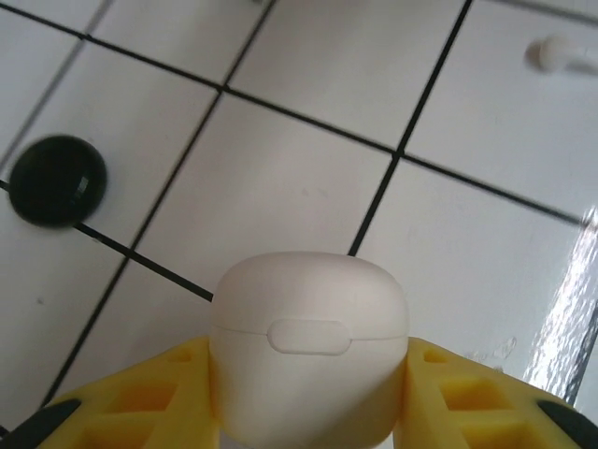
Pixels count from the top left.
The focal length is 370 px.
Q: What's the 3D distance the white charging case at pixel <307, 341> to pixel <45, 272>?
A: 17.7 centimeters
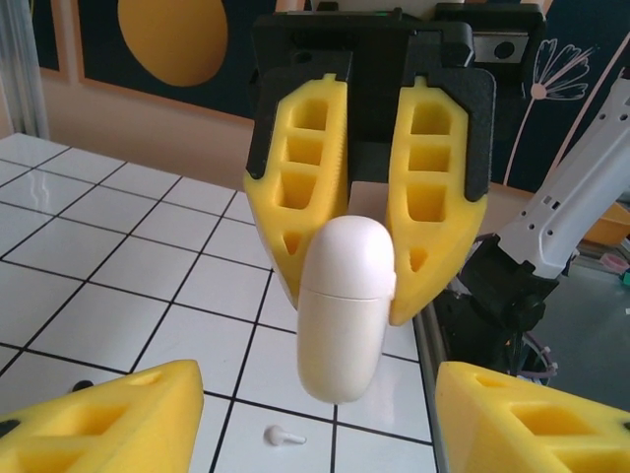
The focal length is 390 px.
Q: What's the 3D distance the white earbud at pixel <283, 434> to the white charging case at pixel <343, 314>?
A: 30.9 centimeters
